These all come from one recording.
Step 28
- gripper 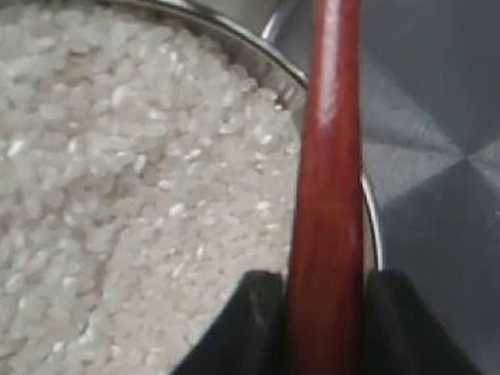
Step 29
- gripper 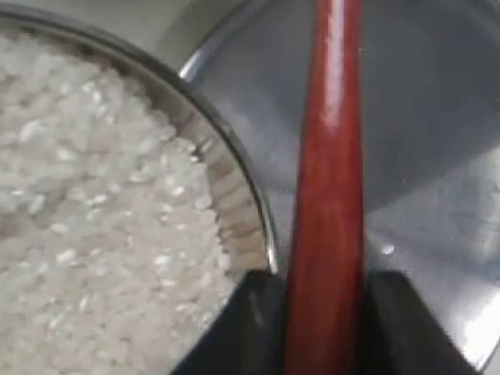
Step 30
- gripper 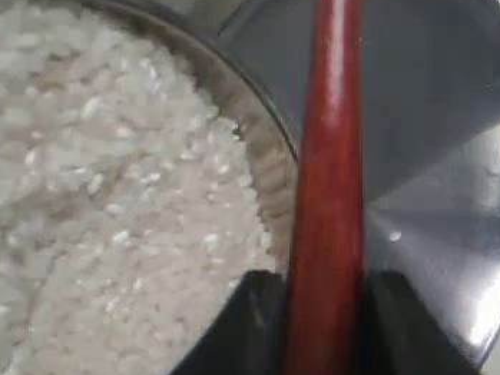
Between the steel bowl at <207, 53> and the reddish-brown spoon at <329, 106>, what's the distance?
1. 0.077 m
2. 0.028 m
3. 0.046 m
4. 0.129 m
3
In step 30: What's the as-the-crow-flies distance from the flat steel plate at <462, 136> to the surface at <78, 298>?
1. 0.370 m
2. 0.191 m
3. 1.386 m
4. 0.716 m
2
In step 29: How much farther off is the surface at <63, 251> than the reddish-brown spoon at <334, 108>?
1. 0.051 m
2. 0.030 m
1
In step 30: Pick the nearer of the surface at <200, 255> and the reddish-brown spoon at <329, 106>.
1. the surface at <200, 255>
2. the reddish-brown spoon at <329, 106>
2
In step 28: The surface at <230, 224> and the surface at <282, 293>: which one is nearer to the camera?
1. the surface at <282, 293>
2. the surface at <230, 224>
1
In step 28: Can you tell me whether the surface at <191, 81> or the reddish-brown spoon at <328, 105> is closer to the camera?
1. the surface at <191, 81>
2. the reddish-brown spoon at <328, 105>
2
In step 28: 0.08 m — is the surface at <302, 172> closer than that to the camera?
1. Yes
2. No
2
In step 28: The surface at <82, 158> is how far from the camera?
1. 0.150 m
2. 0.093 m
1
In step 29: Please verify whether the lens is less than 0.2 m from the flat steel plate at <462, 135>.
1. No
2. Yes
1
